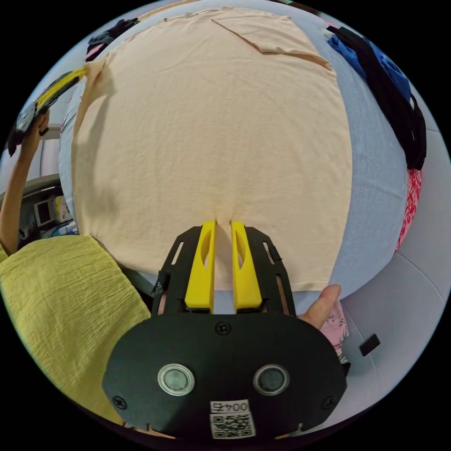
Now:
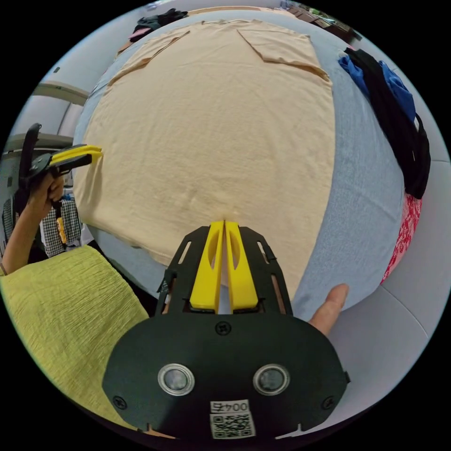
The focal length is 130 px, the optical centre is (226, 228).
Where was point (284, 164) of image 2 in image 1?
[311, 175]
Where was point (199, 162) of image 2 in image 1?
[228, 188]
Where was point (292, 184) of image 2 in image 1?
[320, 194]
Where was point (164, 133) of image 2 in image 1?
[175, 159]
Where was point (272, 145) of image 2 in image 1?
[298, 158]
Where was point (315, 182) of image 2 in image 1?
[338, 187]
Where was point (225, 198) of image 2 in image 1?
[262, 219]
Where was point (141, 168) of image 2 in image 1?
[161, 204]
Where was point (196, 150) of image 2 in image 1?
[222, 175]
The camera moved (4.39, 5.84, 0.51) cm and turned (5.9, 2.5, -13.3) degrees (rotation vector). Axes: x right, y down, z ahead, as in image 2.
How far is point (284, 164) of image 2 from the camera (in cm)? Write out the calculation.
Match in image 1: (311, 175)
Lens distortion: too large to triangulate
Depth by eye ≈ 15.6 cm
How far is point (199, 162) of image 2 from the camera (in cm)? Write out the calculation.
Match in image 1: (228, 188)
Lens distortion: too large to triangulate
Depth by eye ≈ 16.9 cm
